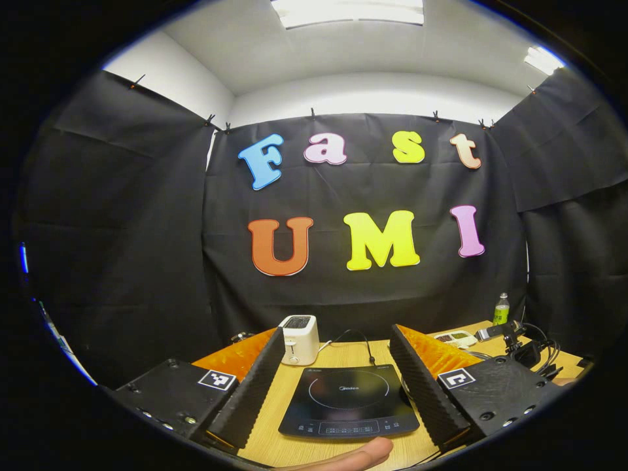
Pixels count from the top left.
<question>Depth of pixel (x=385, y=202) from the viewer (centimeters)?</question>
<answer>94.5</answer>
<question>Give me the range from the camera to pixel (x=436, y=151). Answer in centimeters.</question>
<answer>95.8</answer>
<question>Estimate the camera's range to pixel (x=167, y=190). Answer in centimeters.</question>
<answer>79.0</answer>
